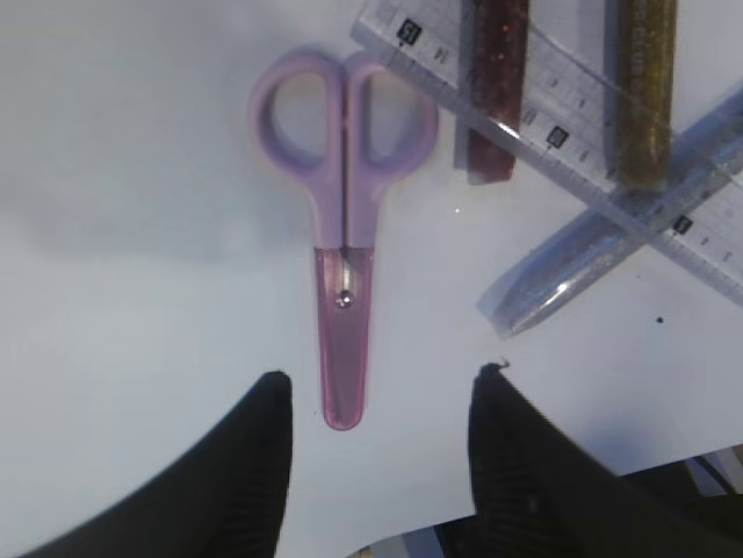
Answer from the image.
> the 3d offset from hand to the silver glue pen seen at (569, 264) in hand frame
right by 2.3 inches, then up by 0.3 inches, then forward by 2.7 inches
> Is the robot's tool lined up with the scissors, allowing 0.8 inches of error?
nope
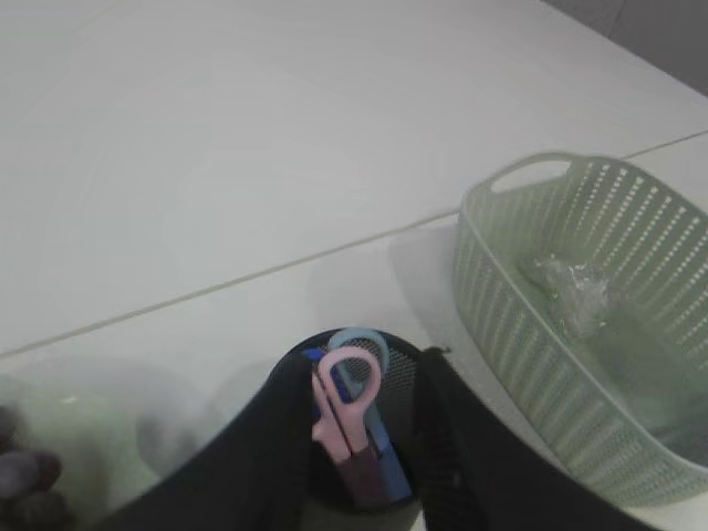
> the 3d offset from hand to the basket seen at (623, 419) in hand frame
right by 4.6 inches, then down by 3.4 inches, then forward by 4.0 inches
